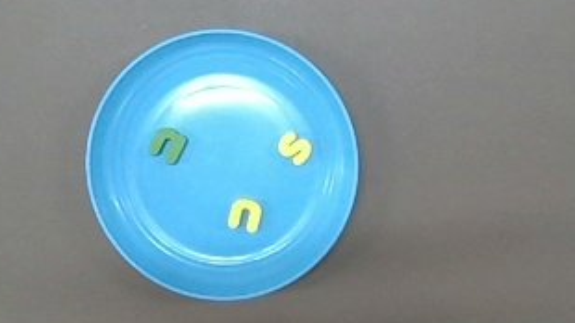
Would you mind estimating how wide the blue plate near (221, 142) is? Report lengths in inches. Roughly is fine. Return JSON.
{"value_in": 8}
